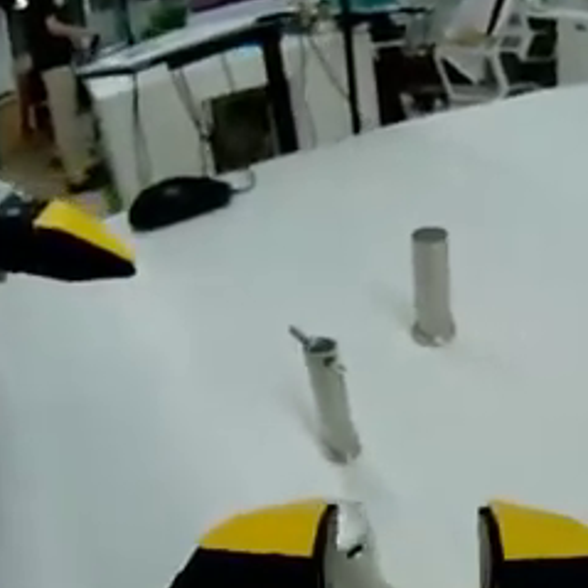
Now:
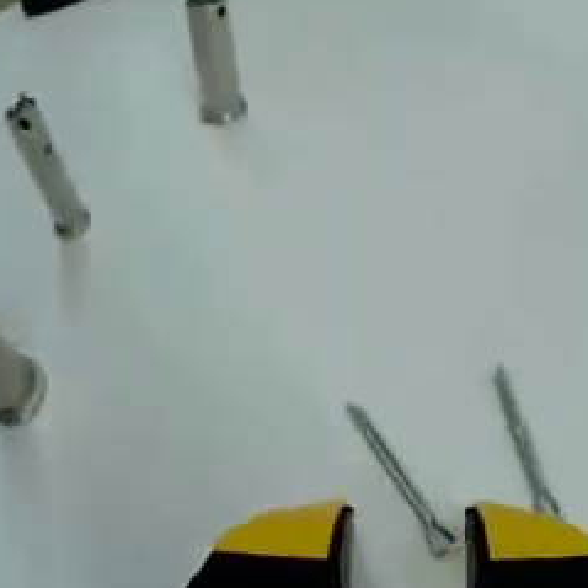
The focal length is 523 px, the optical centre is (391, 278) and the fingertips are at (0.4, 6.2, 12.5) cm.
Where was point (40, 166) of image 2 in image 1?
[333, 398]
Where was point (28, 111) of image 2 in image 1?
[332, 350]
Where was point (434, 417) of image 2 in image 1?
out of view
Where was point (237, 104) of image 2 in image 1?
[448, 325]
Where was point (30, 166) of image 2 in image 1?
[321, 400]
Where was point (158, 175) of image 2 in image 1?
[404, 396]
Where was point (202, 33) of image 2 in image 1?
[426, 265]
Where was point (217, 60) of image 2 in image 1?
[437, 288]
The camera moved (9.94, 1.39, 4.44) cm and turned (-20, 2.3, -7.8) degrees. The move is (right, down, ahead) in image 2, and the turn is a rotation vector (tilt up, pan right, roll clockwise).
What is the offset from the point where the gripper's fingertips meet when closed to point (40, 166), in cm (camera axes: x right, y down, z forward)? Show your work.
Match in image 1: (333, 398)
Lens distortion: too large to triangulate
Depth by eye: about 16.1 cm
Right of the camera: about -13.2 cm
Down from the camera: about -4.2 cm
Offset = (right, down, depth) - fingertips = (-13.2, -4.2, 16.1) - (0.4, 6.2, 12.5) = (-13.6, -10.4, 3.6) cm
If I closed now, would that point be between the fingertips? no
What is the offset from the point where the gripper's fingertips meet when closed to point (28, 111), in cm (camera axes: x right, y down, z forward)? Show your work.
Match in image 1: (332, 350)
Lens distortion: too large to triangulate
Depth by eye: about 14.6 cm
Right of the camera: about -12.9 cm
Down from the camera: about -5.9 cm
Offset = (right, down, depth) - fingertips = (-12.9, -5.9, 14.6) - (0.4, 6.2, 12.5) = (-13.3, -12.1, 2.1) cm
If I closed now, would that point be between the fingertips? no
